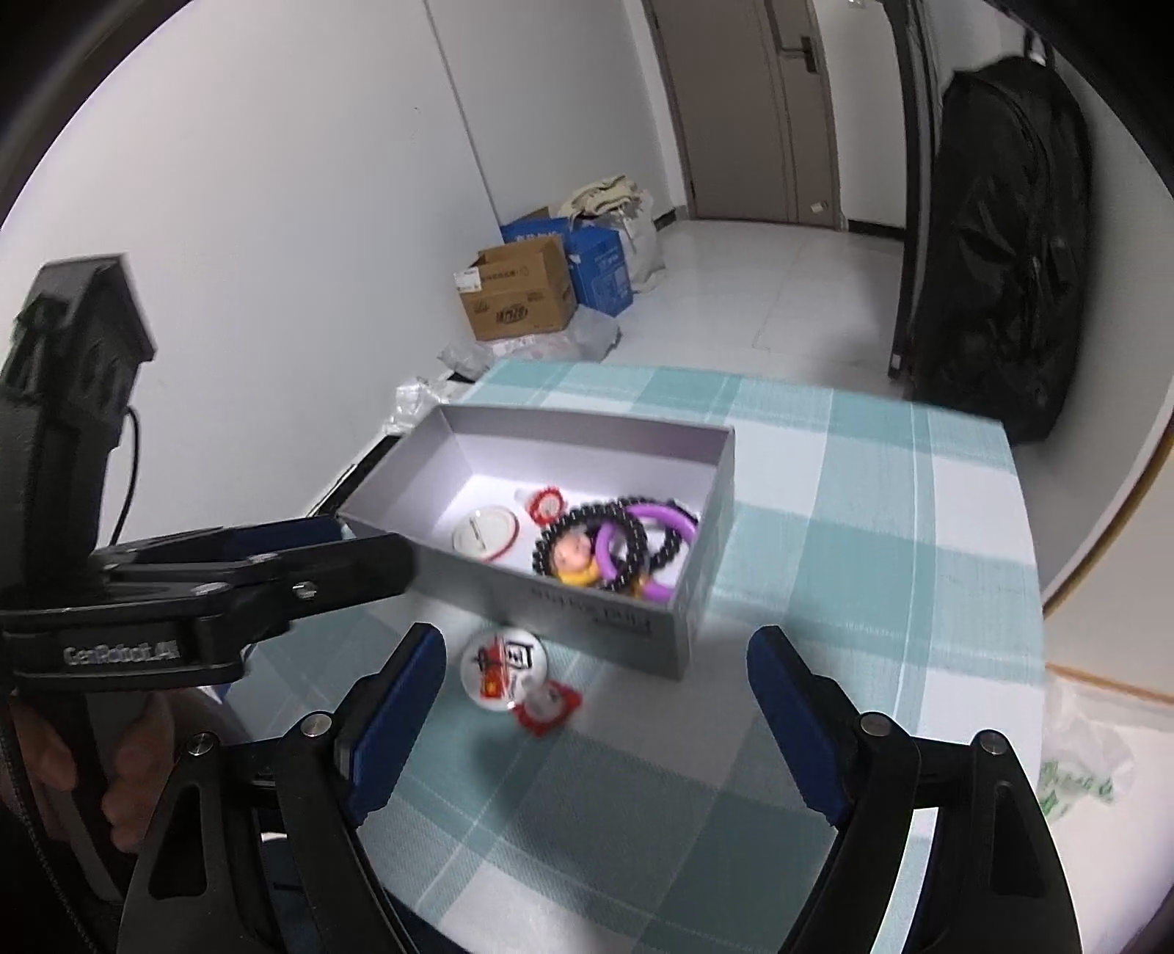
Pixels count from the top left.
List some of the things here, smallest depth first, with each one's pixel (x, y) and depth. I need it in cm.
1. small red trinket: [544, 708]; 17.4 cm
2. purple ring: [652, 591]; 18.9 cm
3. round badge: [500, 668]; 19.7 cm
4. black beaded bracelet: [588, 517]; 20.9 cm
5. black beaded bracelet: [670, 548]; 22.3 cm
6. round badge: [485, 534]; 26.1 cm
7. gray cardboard box: [459, 459]; 29.0 cm
8. brown cardboard box: [516, 289]; 102.5 cm
9. white plastic bag: [414, 398]; 102.8 cm
10. white plastic bag: [590, 334]; 113.5 cm
11. blue box: [600, 280]; 123.6 cm
12. white plastic bag: [635, 224]; 128.9 cm

